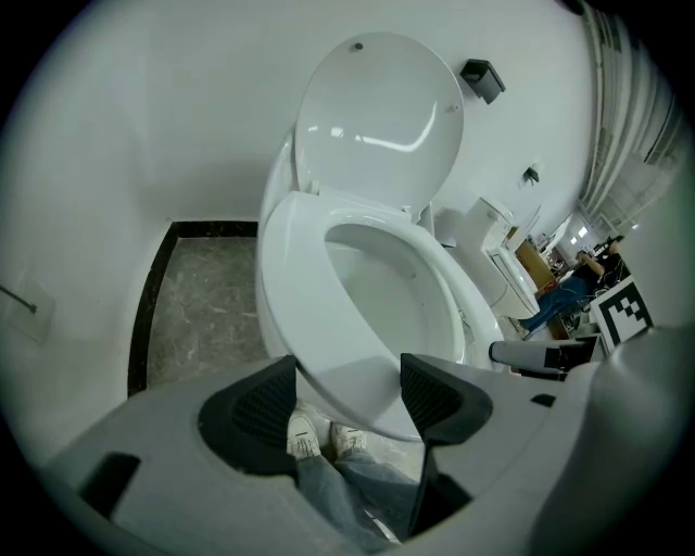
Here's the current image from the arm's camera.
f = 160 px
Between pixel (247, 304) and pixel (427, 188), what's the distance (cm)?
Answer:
around 66.8 cm
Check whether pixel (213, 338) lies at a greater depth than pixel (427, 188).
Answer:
yes
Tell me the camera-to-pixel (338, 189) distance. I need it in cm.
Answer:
around 32.9 cm
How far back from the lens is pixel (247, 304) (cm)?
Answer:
around 52.9 cm
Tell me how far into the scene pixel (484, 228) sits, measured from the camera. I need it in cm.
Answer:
around 74.1 cm
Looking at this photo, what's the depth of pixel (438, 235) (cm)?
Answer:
around 119.6 cm
